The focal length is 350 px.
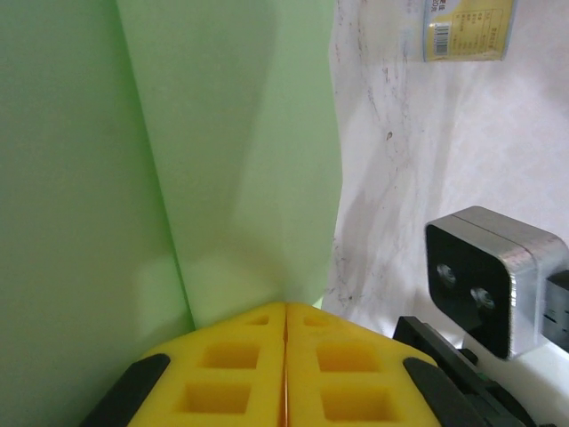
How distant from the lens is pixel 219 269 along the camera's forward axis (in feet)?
0.258

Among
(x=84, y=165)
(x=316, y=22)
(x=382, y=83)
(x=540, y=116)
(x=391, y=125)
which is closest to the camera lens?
(x=84, y=165)

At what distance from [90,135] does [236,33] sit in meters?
0.039

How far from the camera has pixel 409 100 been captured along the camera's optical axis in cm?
26.9

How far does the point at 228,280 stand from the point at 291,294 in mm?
24

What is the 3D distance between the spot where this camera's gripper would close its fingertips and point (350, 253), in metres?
0.099

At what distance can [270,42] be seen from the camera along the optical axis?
8.3 centimetres

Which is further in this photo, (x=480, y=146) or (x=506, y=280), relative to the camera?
(x=480, y=146)

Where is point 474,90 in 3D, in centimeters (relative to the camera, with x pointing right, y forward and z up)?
(34.6, 62.4, 22.0)

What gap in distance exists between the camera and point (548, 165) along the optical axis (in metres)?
0.568

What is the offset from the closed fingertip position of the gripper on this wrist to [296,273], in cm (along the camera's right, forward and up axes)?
(0.3, 0.5, 1.2)

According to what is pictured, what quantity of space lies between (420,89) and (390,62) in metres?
0.127

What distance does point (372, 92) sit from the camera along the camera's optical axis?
178 millimetres

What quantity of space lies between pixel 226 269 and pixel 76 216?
0.119 feet

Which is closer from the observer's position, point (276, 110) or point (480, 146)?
point (276, 110)

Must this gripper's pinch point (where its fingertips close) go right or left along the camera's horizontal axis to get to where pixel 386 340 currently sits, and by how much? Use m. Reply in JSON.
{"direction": "right", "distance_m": 0.020}

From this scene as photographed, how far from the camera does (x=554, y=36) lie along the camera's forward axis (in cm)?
56.9

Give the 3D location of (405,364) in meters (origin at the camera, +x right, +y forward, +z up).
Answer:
(0.022, 0.062, -0.027)

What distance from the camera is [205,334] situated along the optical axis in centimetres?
7.2

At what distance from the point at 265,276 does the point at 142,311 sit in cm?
3.4

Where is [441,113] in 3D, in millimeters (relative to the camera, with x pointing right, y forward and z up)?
(232, 507, 145)

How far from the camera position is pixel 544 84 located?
0.574 metres

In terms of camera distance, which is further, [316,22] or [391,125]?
[391,125]

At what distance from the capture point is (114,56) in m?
0.052

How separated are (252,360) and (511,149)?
67.3 cm

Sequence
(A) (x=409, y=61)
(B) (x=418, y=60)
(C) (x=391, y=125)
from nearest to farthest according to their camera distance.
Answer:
(C) (x=391, y=125) → (A) (x=409, y=61) → (B) (x=418, y=60)

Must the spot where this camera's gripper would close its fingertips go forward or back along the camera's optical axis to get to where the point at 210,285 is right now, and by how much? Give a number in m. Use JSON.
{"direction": "back", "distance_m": 0.018}
